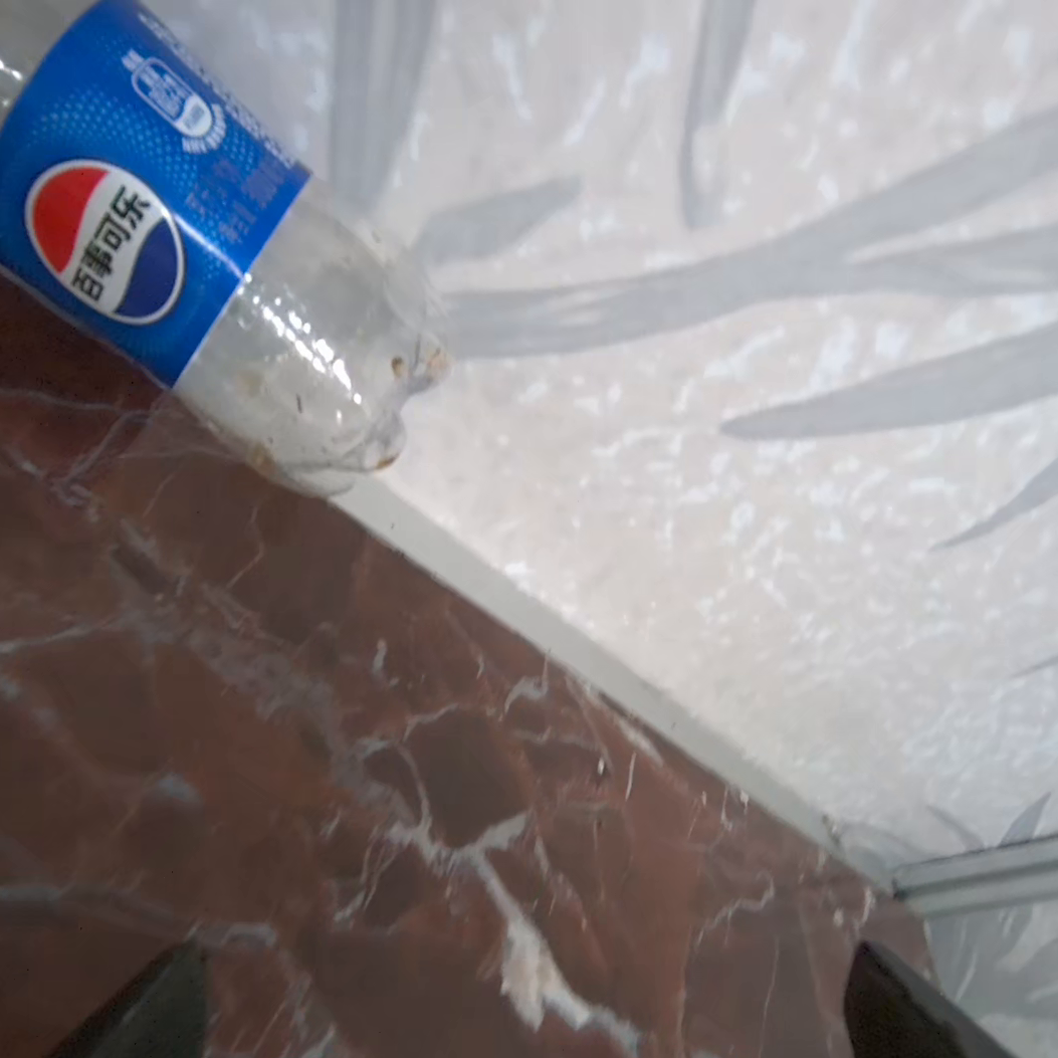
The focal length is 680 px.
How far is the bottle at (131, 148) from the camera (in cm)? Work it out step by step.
Real size ≈ 5.4 cm
Edge pixels: (29, 287), (197, 60)
Size in the image = √((197 − 29)² + (287 − 60)²) = 282 px
Depth = focal length × real size / size in the image = 680 × 5.4 / 282 = 13.0 cm
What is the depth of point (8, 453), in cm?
13.5
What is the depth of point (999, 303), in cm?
20.2
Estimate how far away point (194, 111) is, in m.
0.13
